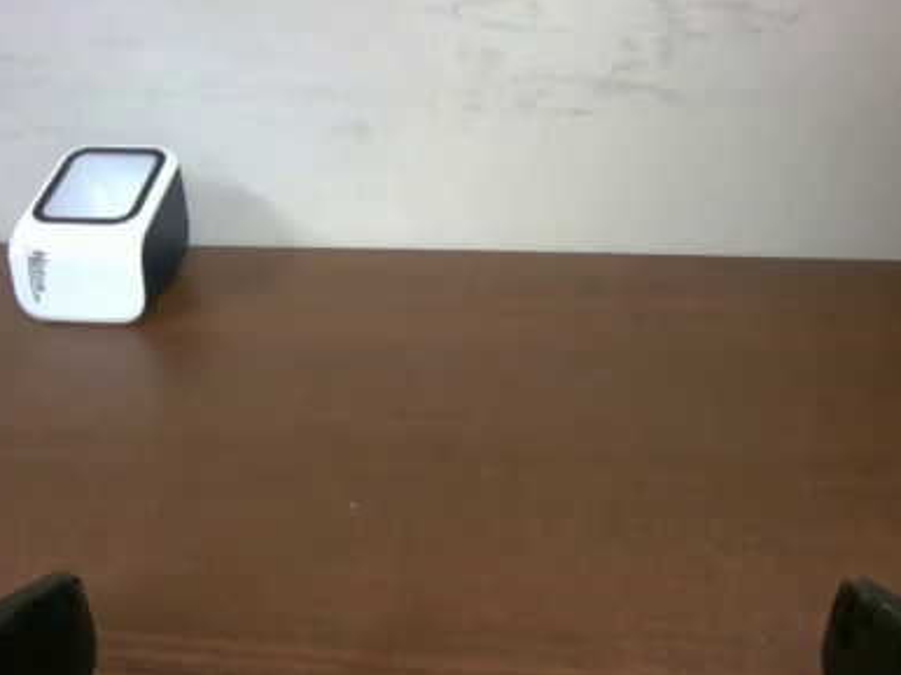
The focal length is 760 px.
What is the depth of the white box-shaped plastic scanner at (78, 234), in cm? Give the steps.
Physical size ~ 11.8 cm
Opposite edges: (12, 234), (187, 234)
Apparent size = 187 - 12 = 175 px
Distance from the camera = focal length * physical size / apparent size = 760 * 11.8 / 175 = 51.2 cm
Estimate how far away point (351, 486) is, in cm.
37.3
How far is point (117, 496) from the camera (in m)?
0.36
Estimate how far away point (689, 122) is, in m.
0.58
